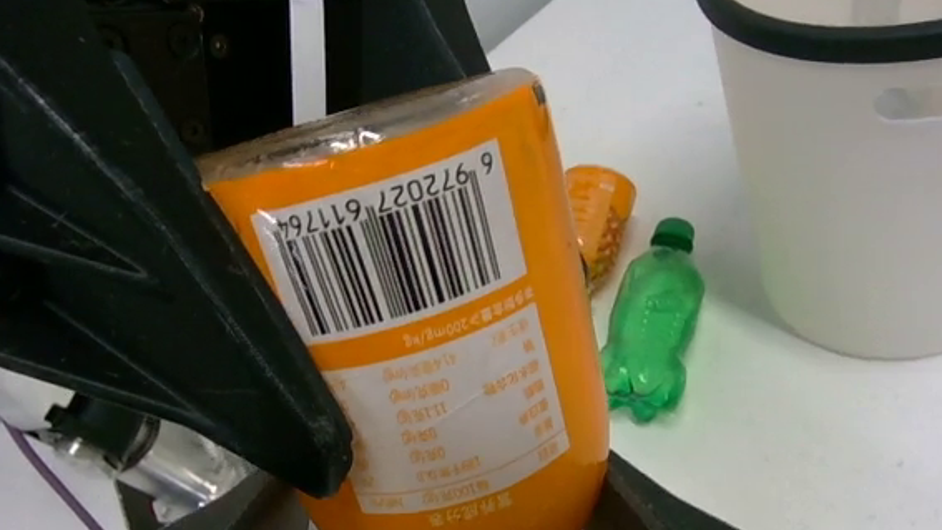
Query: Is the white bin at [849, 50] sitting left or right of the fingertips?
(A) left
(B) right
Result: B
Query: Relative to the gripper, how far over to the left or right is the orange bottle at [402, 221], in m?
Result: 0.005 meters left
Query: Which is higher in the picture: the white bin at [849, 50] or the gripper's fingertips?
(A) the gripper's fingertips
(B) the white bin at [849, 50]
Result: B
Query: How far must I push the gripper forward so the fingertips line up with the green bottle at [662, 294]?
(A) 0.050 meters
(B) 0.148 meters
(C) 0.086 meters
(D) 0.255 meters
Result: D
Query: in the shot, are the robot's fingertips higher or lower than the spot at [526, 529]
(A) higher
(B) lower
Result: A
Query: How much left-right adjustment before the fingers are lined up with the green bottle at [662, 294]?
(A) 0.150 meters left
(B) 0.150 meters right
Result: B
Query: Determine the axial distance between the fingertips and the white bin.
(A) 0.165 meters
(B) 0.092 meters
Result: A
